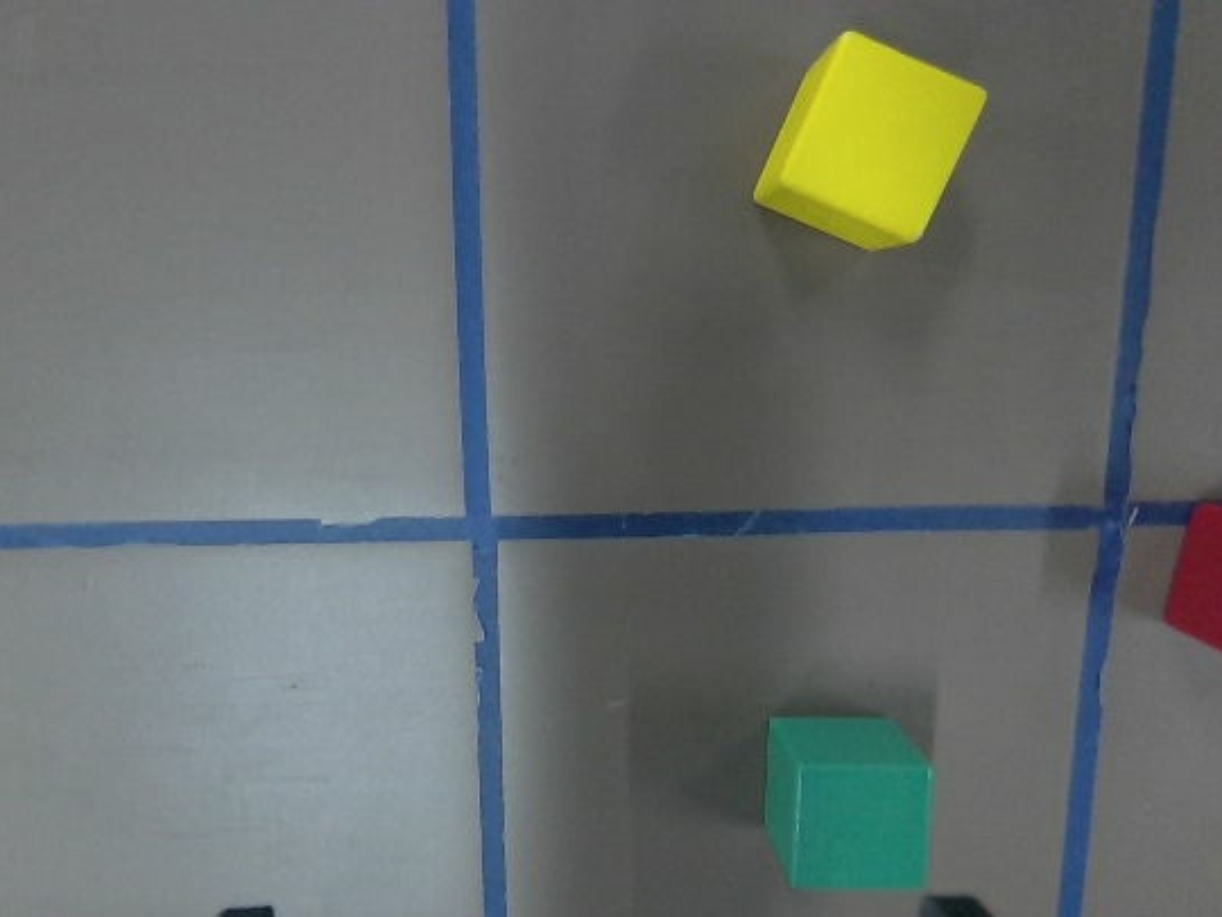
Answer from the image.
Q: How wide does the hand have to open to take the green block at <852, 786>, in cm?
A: 6.3 cm
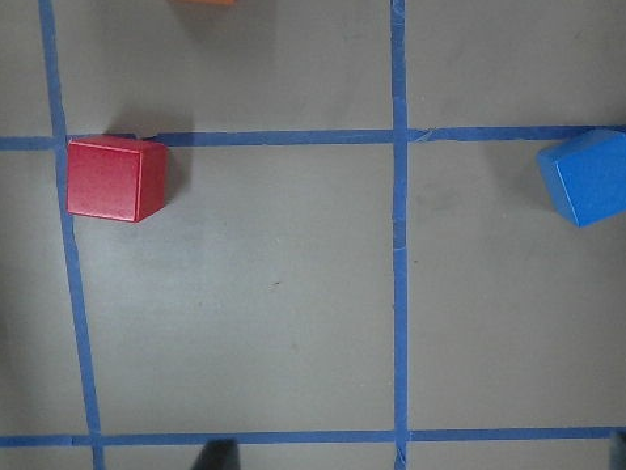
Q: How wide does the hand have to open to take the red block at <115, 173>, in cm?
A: 6.2 cm
